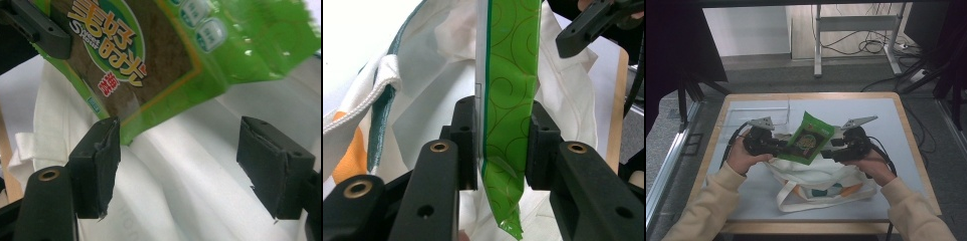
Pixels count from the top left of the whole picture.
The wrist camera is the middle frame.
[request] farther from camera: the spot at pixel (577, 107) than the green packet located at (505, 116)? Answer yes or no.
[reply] Yes.
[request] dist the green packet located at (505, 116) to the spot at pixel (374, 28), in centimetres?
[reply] Approx. 31.1 cm.
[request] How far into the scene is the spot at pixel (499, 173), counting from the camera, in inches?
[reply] Approx. 3.7 in.
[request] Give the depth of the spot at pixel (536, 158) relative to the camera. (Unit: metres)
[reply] Approx. 0.085 m.
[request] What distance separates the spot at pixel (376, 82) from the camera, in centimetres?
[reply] Approx. 10.9 cm.
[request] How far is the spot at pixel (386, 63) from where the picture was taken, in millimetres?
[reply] Approx. 117 mm.
